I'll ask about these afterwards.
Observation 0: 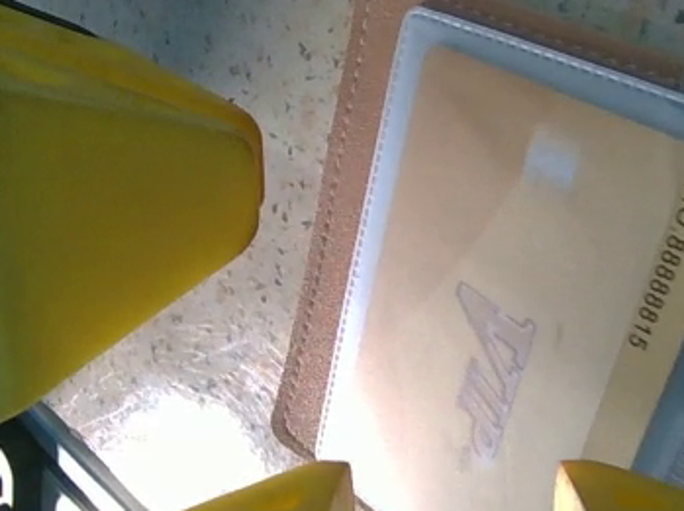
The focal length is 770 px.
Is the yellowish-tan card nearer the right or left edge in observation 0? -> right
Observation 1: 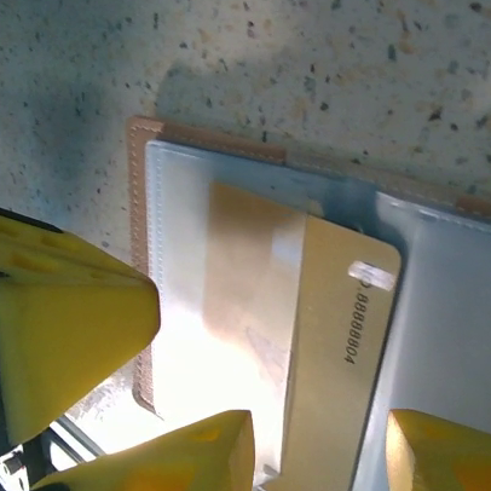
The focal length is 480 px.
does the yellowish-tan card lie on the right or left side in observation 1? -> right
